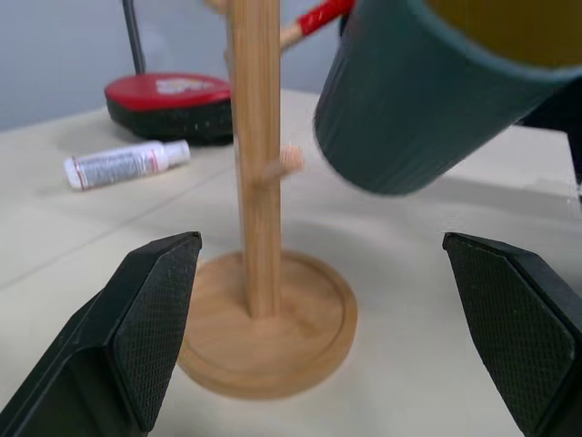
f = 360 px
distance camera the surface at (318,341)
Its depth is about 21.7 cm.

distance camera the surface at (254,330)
Its depth is about 22.4 cm.

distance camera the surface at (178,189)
Its depth is about 40.6 cm.

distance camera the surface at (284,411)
Its depth is about 19.2 cm.

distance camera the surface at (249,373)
Its depth is about 20.1 cm.

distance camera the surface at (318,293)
Its depth is about 25.3 cm.

